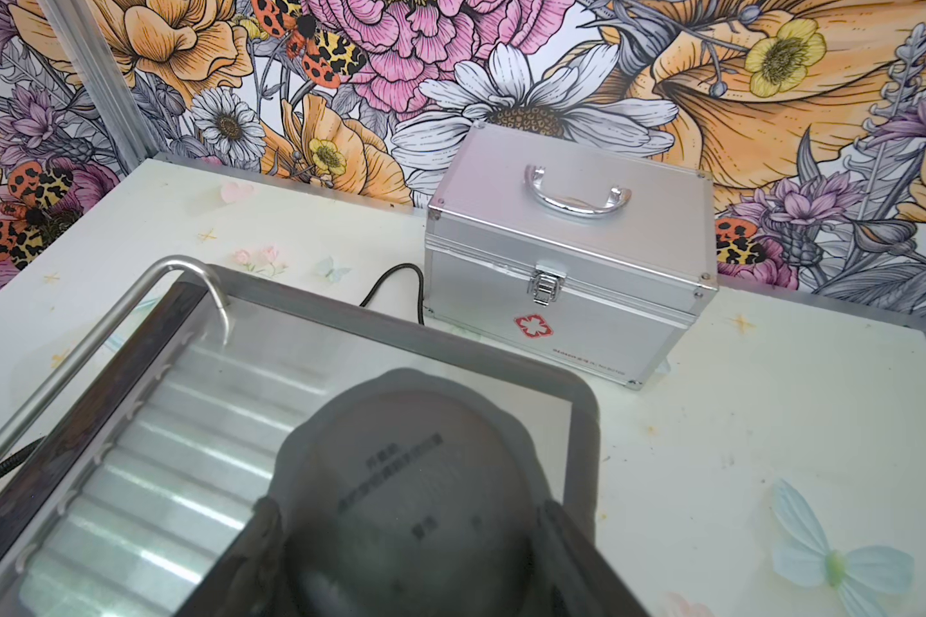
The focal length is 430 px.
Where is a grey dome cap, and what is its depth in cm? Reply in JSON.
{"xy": [405, 471], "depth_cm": 9.7}
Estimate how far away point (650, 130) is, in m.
0.50
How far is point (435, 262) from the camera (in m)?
0.46
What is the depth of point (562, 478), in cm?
15.4
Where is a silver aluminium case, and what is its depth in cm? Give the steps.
Pixel: (571, 257)
Endpoints: (432, 200), (713, 297)
Size in pixels = sqrt((713 - 432)^2 + (297 - 200)^2) = 297 px
Physical size: about 25.5 cm
Distance from the camera = focal length * physical size / size in pixels = 430 * 25.5 / 297 = 36.9 cm
